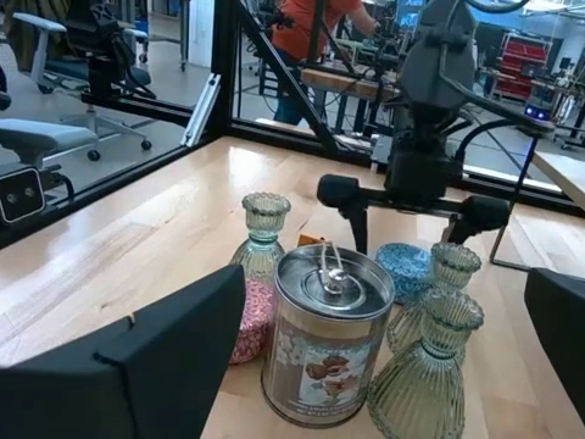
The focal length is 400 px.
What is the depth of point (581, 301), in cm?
8.5
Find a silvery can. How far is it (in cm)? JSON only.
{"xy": [334, 287], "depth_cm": 22.9}
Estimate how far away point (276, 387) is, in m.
0.250
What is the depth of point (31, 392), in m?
0.044
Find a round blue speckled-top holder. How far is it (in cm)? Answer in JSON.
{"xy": [405, 260], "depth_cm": 39.1}
